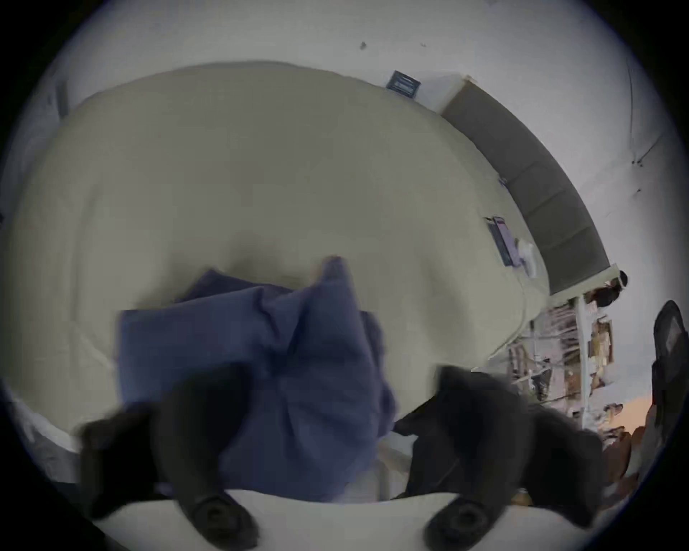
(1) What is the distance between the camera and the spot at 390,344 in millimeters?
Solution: Approximately 216 millimetres.
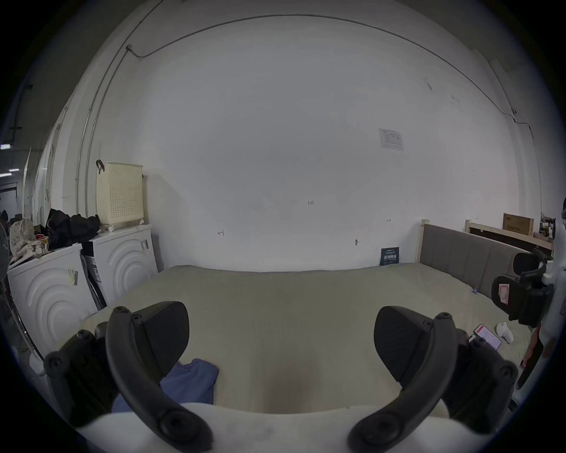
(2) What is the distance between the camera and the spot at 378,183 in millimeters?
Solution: Approximately 1065 millimetres.
